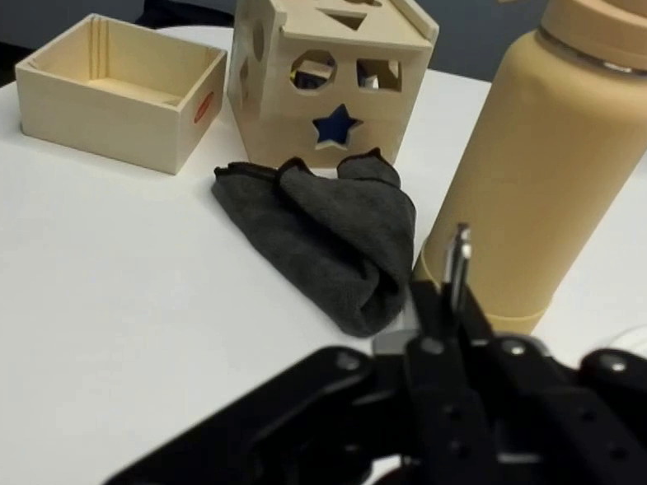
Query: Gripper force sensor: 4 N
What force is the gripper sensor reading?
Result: The gripper force sensor reads 4 N.
Query: between the dark cloth seen at <345, 243> and pixel <207, 91> which is further from camera
Return JSON.
Result: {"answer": "pixel <207, 91>"}
Query: Is the separation between pixel <408, 254> and the camera under 10 inches? Return JSON.
Result: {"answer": false}
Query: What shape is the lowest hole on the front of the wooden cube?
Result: The lowest hole is shaped like a star.
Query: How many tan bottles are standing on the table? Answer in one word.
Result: One
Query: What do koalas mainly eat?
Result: Koalas mainly eat eucalyptus leaves.
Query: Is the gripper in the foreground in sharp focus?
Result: No, the gripper in the foreground looks blurry.
Query: Could you estimate how far pixel <7, 286> is from the camera, in inches? No need to be exact. Return JSON.
Result: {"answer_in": 15}
